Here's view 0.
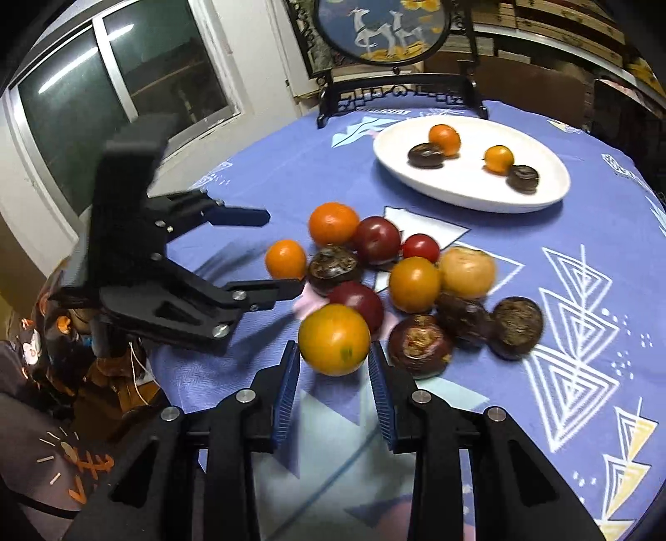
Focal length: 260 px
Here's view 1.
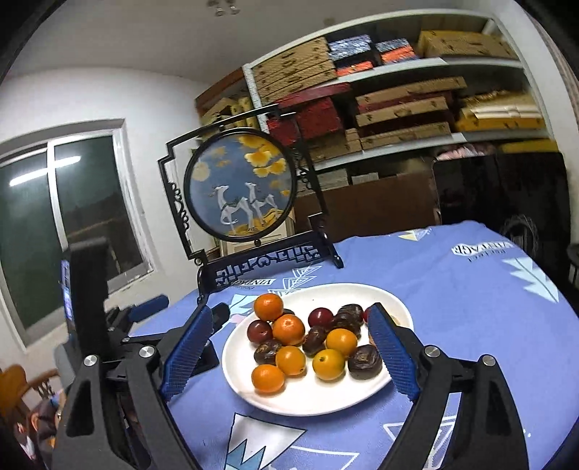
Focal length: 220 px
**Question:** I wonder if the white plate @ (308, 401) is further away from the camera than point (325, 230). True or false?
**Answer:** False

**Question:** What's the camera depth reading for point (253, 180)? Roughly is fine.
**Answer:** Roughly 56 centimeters

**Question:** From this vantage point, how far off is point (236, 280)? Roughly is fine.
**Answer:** Roughly 61 centimeters

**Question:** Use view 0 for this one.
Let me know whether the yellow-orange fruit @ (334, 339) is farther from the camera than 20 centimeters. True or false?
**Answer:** False

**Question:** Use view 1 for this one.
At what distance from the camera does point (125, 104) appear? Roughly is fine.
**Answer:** Roughly 102 centimeters

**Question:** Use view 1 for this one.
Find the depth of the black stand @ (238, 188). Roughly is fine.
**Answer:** Roughly 56 centimeters

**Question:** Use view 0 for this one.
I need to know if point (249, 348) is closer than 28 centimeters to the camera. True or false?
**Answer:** True

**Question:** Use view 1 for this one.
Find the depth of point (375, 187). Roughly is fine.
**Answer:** Roughly 113 centimeters

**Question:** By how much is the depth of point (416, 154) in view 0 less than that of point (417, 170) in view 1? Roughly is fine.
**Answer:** 77 centimeters

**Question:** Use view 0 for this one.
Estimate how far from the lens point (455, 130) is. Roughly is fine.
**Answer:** Roughly 26 centimeters

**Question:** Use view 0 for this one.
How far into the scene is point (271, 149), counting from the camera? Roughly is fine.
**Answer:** Roughly 47 centimeters

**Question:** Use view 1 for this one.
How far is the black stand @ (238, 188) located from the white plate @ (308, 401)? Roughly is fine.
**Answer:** Roughly 51 centimeters

